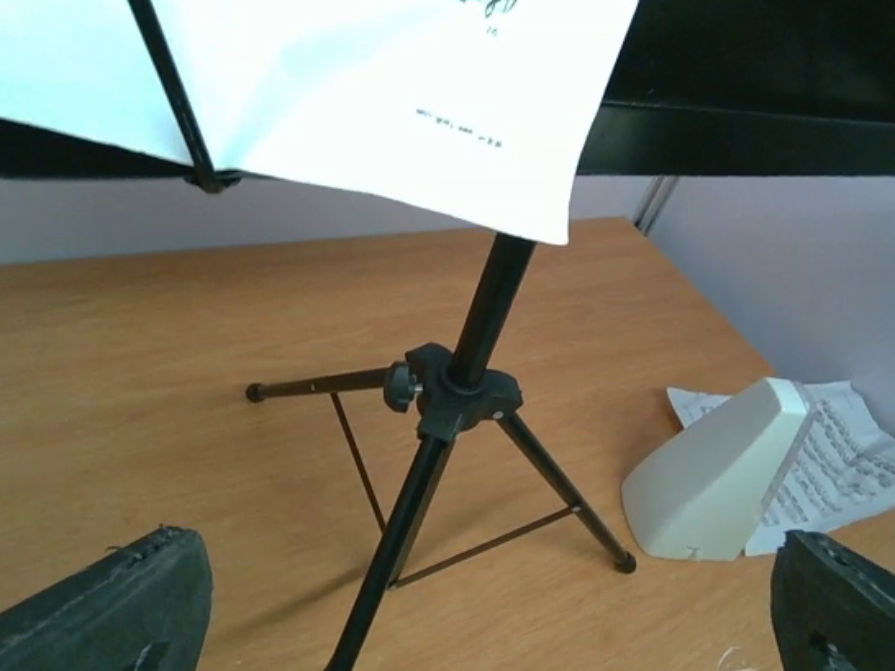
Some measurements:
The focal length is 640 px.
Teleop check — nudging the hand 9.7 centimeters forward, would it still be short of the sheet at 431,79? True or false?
False
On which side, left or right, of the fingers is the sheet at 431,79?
left
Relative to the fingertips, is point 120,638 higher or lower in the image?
Lower
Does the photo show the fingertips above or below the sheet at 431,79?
Below
